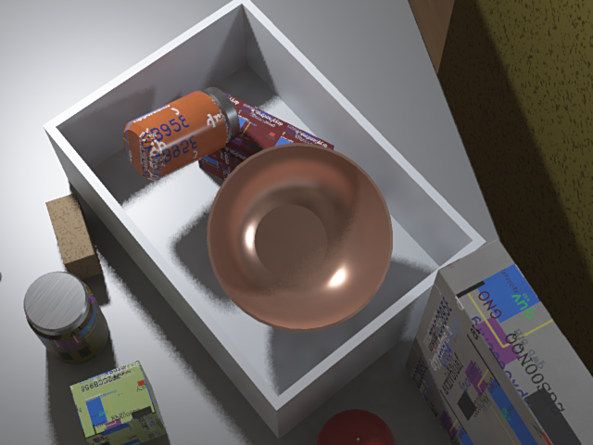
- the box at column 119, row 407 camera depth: 0.93 m
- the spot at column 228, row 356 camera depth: 0.94 m
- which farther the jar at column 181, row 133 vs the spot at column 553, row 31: The spot at column 553, row 31
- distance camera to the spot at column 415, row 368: 1.00 m
